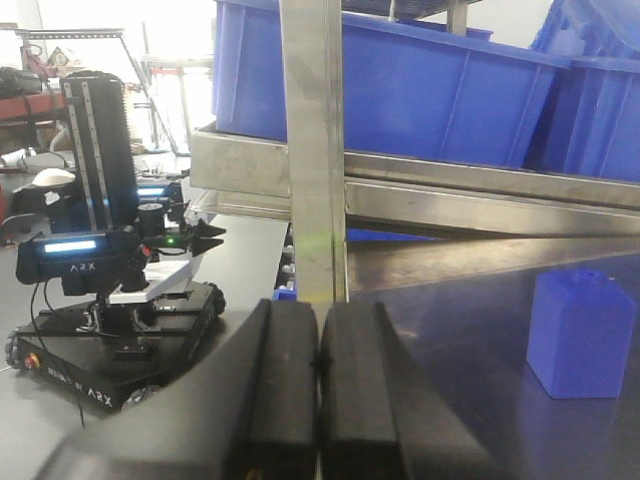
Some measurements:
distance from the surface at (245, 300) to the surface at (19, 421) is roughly 0.86 m
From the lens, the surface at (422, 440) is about 0.07 m away.
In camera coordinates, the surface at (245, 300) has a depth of 1.96 m.
